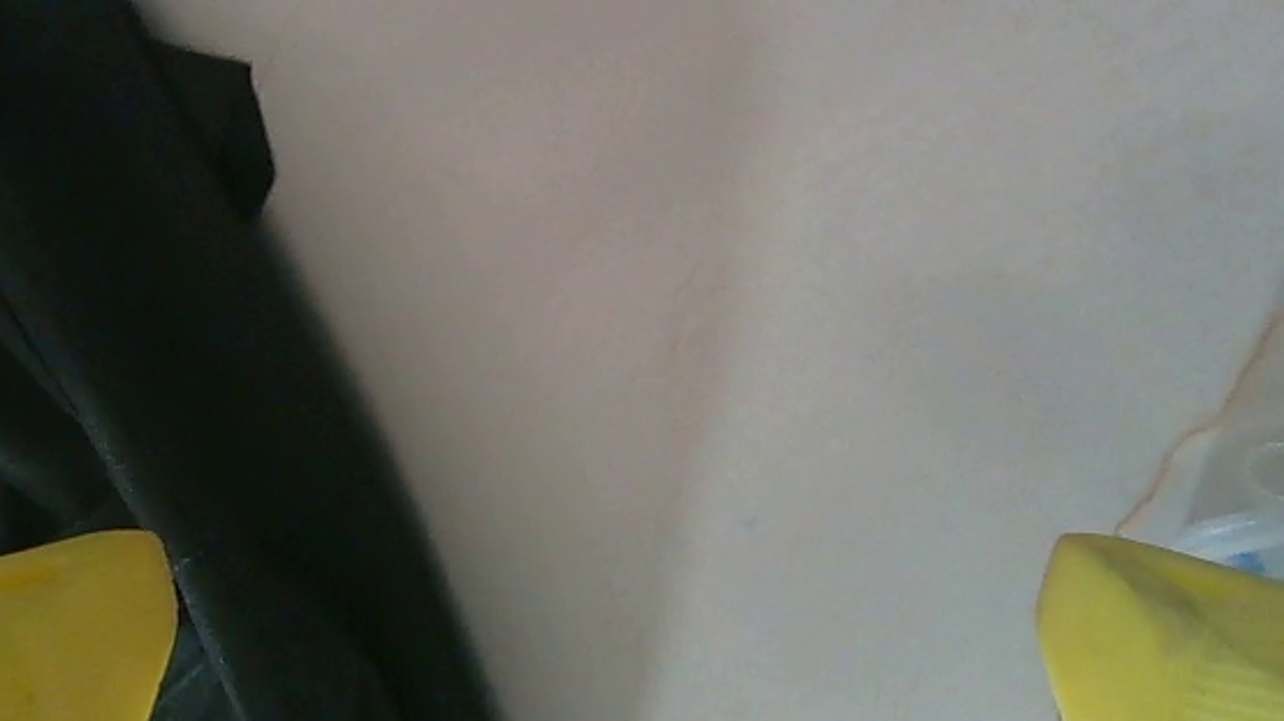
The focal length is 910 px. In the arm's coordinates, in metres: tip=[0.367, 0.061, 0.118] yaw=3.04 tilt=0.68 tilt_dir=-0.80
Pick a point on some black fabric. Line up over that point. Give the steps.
Black fabric: at (91, 353)
Where the gripper would land: (874, 404)
Gap right in the picture ≈ -0.166 m
Gap up in the picture ≈ 0.004 m
Picture right, in the arm's axes = (cos(yaw), sin(yaw)) = (cos(3.04), sin(3.04)) = (-0.995, 0.101)
Picture up, in the arm's axes = (-sin(yaw), cos(yaw)) = (-0.101, -0.995)
Move = gap right × picture right + gap up × picture up = -0.166 × (-0.995, 0.101) + 0.004 × (-0.101, -0.995) = (0.165, -0.021) m
Target = tip + move = (0.367, 0.061) + (0.165, -0.021) = (0.532, 0.040) m
Distance to move = √(0.165² + (-0.021)²) = 0.166 m
Lined up before the move (within 0.02 m)? 0.166 ≥ 0.02, so no
